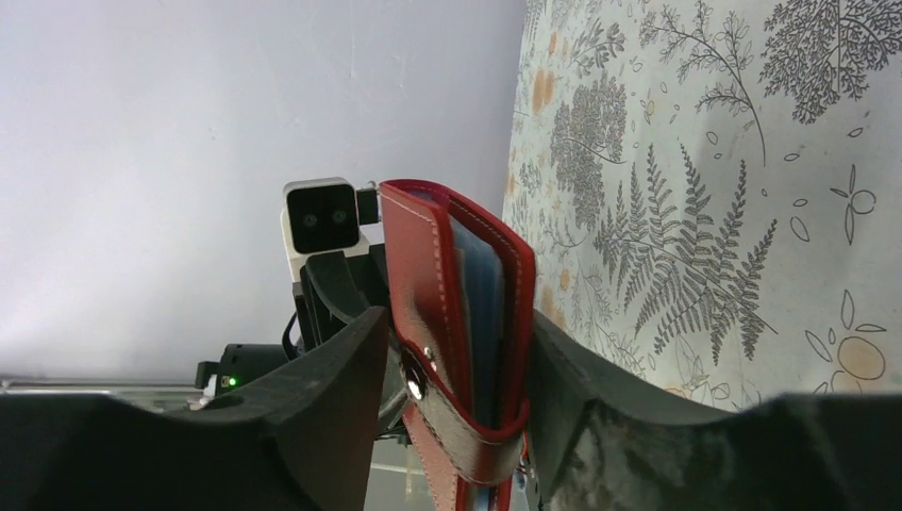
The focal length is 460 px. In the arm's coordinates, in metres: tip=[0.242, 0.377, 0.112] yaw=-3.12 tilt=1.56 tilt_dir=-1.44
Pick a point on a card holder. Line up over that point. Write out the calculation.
Card holder: at (468, 451)
Spot straight below the gripper: (452, 317)
Gap right in the picture ≈ 0.007 m
Gap up in the picture ≈ -0.042 m
Picture right, in the arm's axes = (cos(yaw), sin(yaw)) = (cos(-3.12), sin(-3.12)) = (-1.000, -0.022)
Picture up, in the arm's axes = (-sin(yaw), cos(yaw)) = (0.022, -1.000)
Move = gap right × picture right + gap up × picture up = 0.007 × (-1.000, -0.022) + (-0.042) × (0.022, -1.000) = (-0.008, 0.042) m
New position = tip + move = (0.242, 0.377) + (-0.008, 0.042) = (0.234, 0.419) m
Distance to move = √((-0.008)² + 0.042²) = 0.043 m
Lined up already (within 0.02 m)? 0.043 ≥ 0.02, so no
